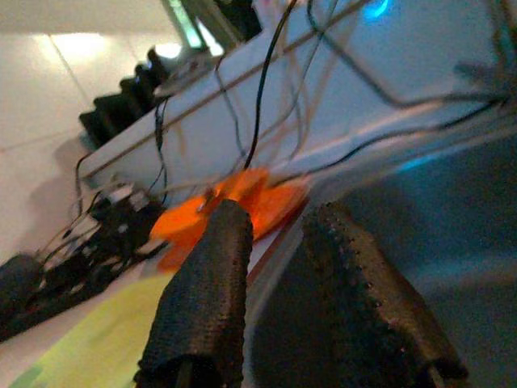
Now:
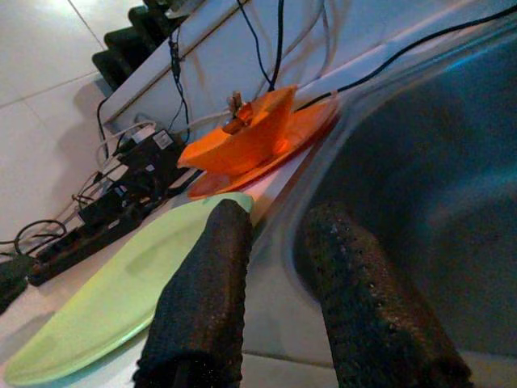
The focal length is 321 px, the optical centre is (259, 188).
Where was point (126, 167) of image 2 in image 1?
[98, 226]
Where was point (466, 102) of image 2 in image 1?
[418, 198]
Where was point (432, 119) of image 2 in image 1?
[389, 210]
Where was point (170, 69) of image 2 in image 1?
[153, 136]
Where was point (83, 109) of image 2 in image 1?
[62, 163]
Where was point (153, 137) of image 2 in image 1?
[129, 198]
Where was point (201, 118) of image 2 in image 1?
[179, 184]
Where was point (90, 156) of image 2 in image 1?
[63, 211]
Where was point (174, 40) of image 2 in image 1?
[160, 111]
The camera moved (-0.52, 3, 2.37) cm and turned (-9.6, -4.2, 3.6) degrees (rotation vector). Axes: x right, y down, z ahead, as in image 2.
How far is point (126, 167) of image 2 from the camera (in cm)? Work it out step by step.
In image 1: (98, 226)
Lens distortion: small
Without the rotation = (98, 226) rotated by (9.6, 4.2, -3.6) degrees = (129, 181)
Parallax in y = 181 - 167 = 14 px
Pixels from centre = 181 - 188 = -7 px
Depth = (focal length × move down - pixels from centre × move ahead) / parallax = (321 × 3 - (-7) × 2.37) / 14 = (963 - (-16.59)) / 14 = 979.59 / 14 = 70.0 cm
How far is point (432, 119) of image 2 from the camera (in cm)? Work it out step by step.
In image 1: (389, 210)
Lens distortion: small
Without the rotation = (389, 210) rotated by (9.6, 4.2, -3.6) degrees = (417, 147)
Parallax in y = 147 - 119 = 28 px
Pixels from centre = 147 - 188 = -41 px
Depth = (focal length × move down - pixels from centre × move ahead) / parallax = (321 × 3 - (-41) × 2.37) / 28 = (963 - (-97.17)) / 28 = 1060.17 / 28 = 37.9 cm
